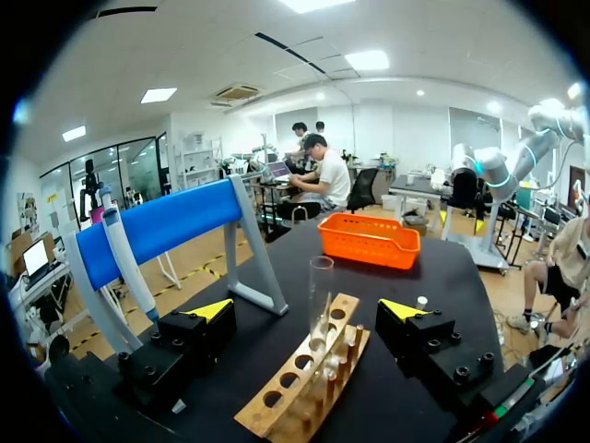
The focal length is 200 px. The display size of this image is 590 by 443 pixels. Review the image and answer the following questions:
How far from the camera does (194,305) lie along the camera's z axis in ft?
1.259

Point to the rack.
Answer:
(294,388)

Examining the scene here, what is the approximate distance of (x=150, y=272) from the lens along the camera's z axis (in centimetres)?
182.0

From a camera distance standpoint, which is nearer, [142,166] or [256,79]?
[256,79]

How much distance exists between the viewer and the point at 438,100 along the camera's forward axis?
297.0 centimetres

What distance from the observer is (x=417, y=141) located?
4.000 m

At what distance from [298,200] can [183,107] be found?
12.495 ft

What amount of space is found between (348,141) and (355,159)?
0.868 metres

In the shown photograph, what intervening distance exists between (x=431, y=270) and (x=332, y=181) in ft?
5.142

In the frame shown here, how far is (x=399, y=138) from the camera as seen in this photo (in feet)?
13.763

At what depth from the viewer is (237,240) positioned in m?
2.588

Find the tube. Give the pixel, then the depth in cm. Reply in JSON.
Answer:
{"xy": [320, 294], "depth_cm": 17.1}

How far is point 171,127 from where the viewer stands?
3320 millimetres

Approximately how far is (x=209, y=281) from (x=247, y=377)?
1706 millimetres

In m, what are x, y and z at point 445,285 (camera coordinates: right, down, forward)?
(0.358, 0.139, 0.385)

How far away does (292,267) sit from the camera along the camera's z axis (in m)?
0.531

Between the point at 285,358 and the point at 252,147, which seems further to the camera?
the point at 252,147

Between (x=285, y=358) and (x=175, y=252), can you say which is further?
(x=175, y=252)

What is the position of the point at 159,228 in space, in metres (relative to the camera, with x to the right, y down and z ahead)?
(-0.184, -0.003, 0.202)
